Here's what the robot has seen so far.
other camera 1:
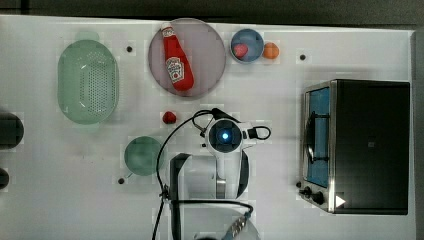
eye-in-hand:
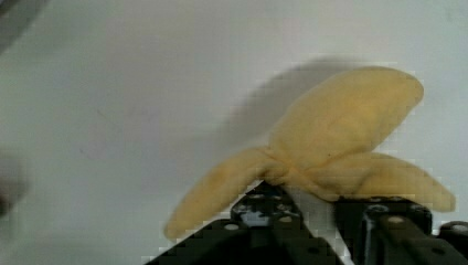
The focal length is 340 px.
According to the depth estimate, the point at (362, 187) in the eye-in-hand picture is 0.16 meters from the camera.
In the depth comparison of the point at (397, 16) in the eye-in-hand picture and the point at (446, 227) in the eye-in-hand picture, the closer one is the point at (446, 227) in the eye-in-hand picture.
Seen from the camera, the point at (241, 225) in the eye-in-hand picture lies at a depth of 0.11 meters.
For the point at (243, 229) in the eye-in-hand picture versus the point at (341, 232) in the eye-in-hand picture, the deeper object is the point at (341, 232) in the eye-in-hand picture.
